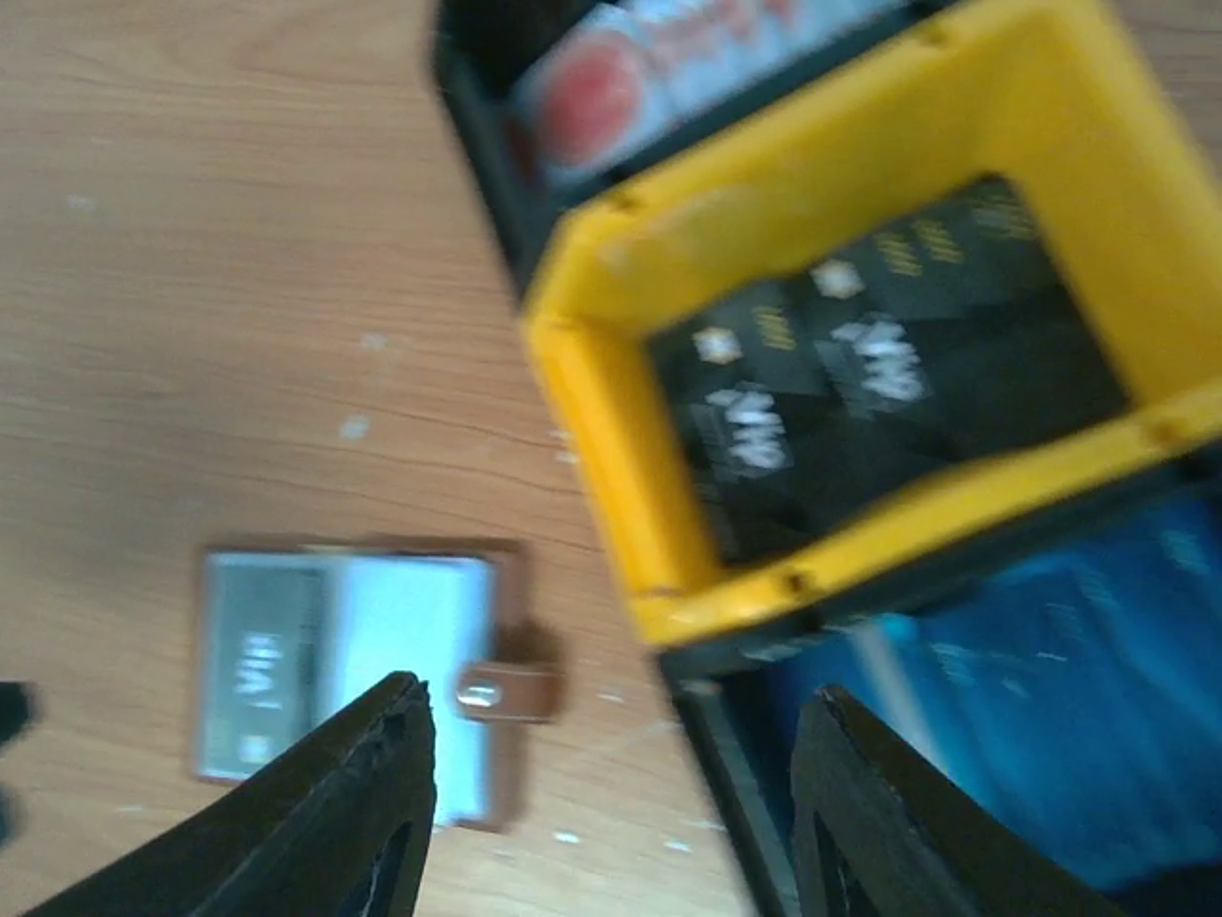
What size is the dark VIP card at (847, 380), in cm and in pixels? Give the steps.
Physical size ≈ 13.2 cm
Edges: (684, 449), (1066, 290)
Apparent size = √((1066 − 684)² + (449 − 290)²) = 414 px
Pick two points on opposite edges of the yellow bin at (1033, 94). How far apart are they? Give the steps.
Physical size ≈ 12.1 cm
Edges: (800, 92), (977, 531)
Apparent size = √((977 − 800)² + (531 − 92)²) = 473 px
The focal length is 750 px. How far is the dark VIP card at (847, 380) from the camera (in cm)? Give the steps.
Distance = focal length × physical size ÷ apparent size = 750 × 13.2 ÷ 414 = 23.9 cm
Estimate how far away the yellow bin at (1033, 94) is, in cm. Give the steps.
Distance = focal length × physical size ÷ apparent size = 750 × 12.1 ÷ 473 = 19.2 cm
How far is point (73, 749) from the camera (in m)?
0.352
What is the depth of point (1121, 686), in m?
0.215
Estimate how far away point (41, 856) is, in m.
0.350
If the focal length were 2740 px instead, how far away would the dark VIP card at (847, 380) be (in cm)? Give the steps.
Distance = focal length × physical size ÷ apparent size = 2740 × 13.2 ÷ 414 = 87.4 cm
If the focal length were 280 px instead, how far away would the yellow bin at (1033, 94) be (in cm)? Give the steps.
Distance = focal length × physical size ÷ apparent size = 280 × 12.1 ÷ 473 = 7.2 cm
